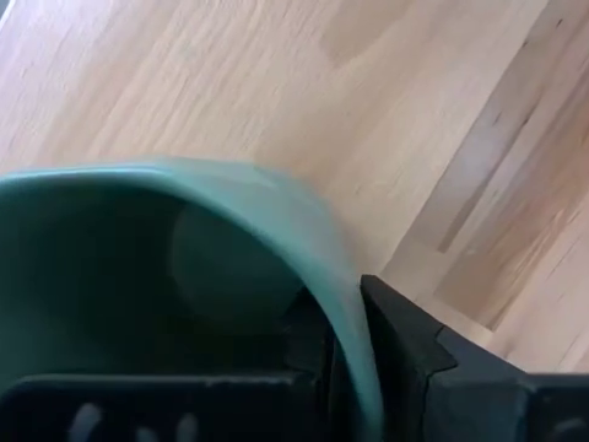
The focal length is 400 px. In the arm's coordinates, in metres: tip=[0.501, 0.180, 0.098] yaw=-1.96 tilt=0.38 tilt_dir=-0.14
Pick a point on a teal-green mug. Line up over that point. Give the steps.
Teal-green mug: at (86, 257)
Where the gripper would land: (352, 272)
Gap right in the picture: about -0.078 m
Gap up in the picture: about 0.009 m
Picture right, in the arm's axes = (cos(yaw), sin(yaw)) = (cos(-1.96), sin(-1.96)) = (-0.379, -0.925)
Picture up, in the arm's axes = (-sin(yaw), cos(yaw)) = (0.925, -0.379)
Move = gap right * picture right + gap up * picture up = -0.078 * (-0.379, -0.925) + 0.009 * (0.925, -0.379) = (0.038, 0.069) m
New position = tip + move = (0.501, 0.180) + (0.038, 0.069) = (0.539, 0.249) m
Length of the move = sqrt(0.038^2 + 0.069^2) = 0.079 m
Already lined up (within 0.02 m)? 0.079 >= 0.02, so no
